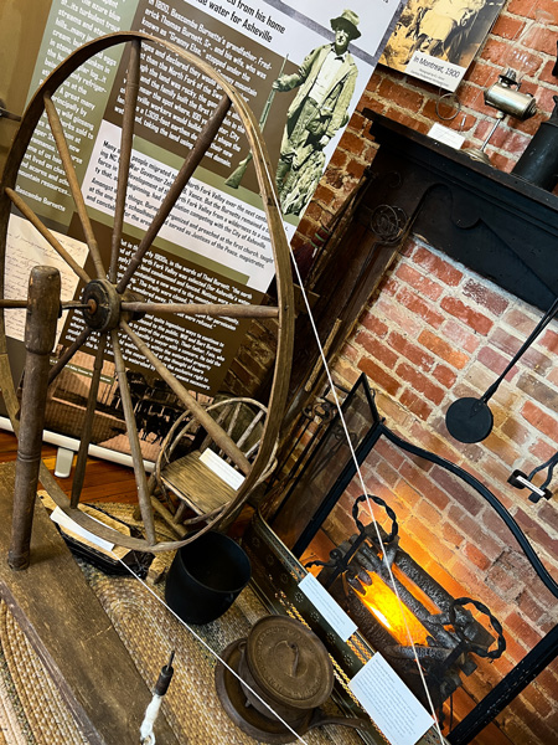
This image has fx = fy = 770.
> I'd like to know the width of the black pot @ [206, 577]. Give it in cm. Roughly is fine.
Probably around 21cm.
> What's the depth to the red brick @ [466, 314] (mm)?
Maybe 2419mm.
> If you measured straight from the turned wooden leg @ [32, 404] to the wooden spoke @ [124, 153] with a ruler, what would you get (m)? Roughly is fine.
About 0.62m.
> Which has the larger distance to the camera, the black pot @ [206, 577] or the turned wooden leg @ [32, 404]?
the black pot
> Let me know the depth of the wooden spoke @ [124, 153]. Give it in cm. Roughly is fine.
About 182cm from the camera.
